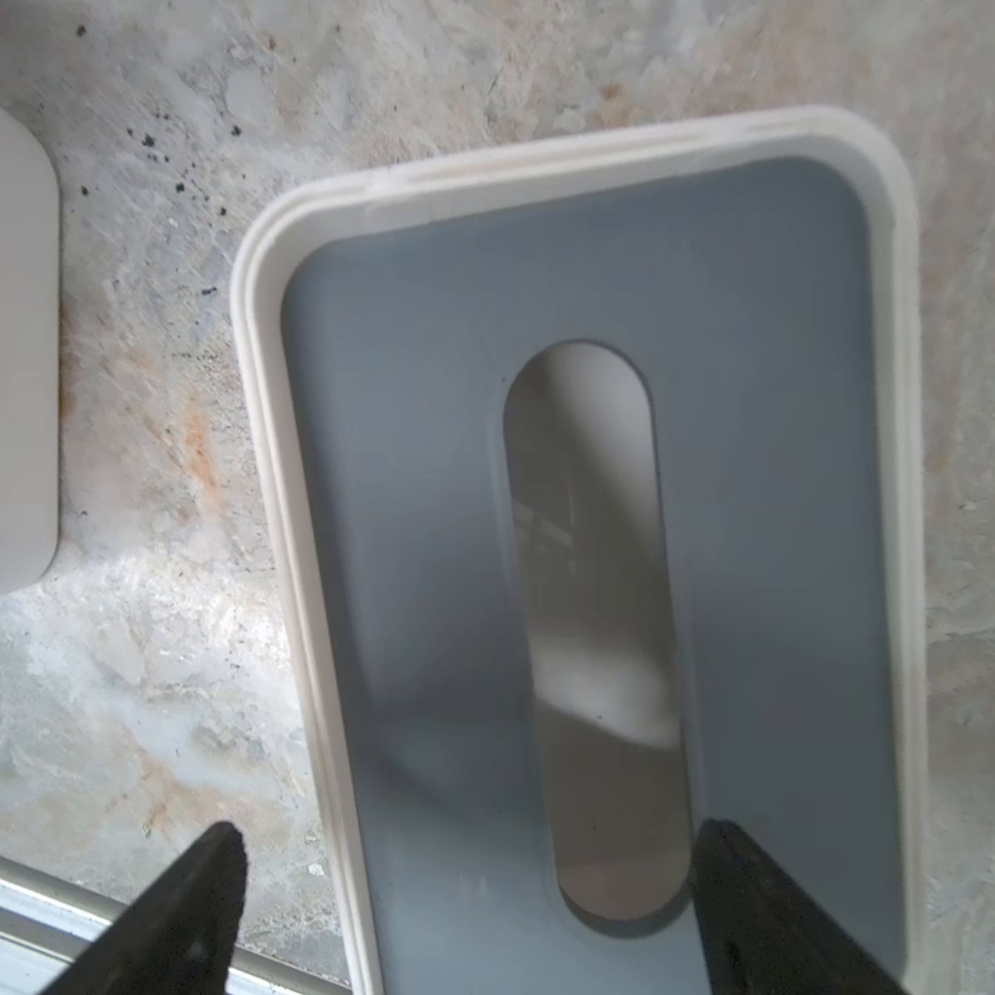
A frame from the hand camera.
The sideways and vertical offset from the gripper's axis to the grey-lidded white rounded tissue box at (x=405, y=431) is 1.4 centimetres to the left and 5.4 centimetres up.
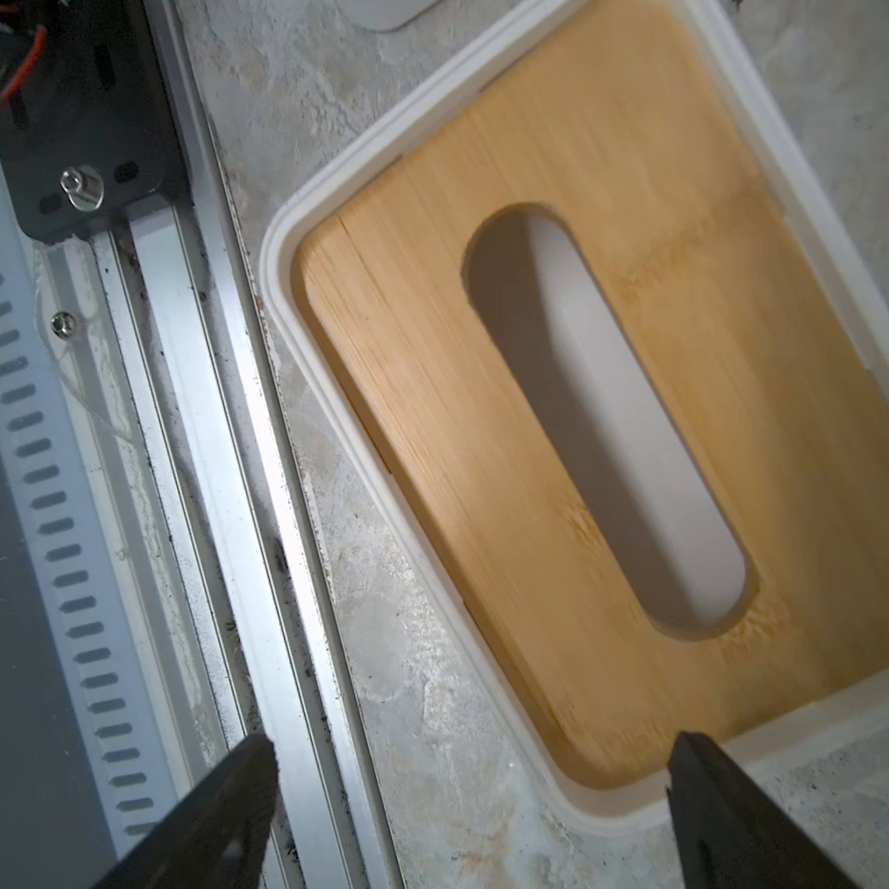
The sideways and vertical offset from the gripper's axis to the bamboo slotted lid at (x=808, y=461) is 9.8 centimetres to the right and 2.5 centimetres up.
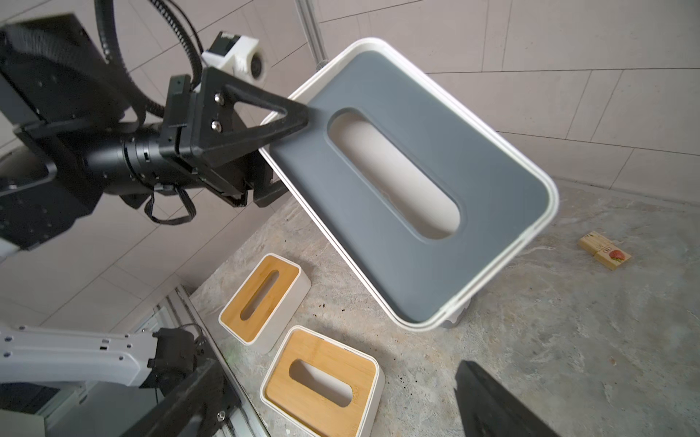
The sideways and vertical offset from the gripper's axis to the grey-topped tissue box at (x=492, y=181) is 10.2 centimetres to the right and 4.2 centimetres up.
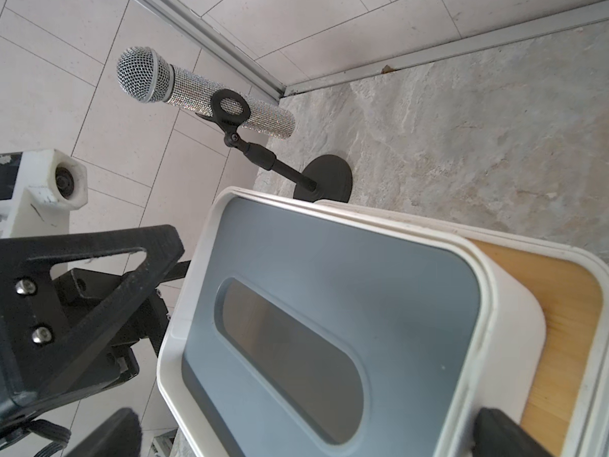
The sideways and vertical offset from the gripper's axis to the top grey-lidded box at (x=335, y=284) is 1.1 centimetres to the right and 0.2 centimetres up.
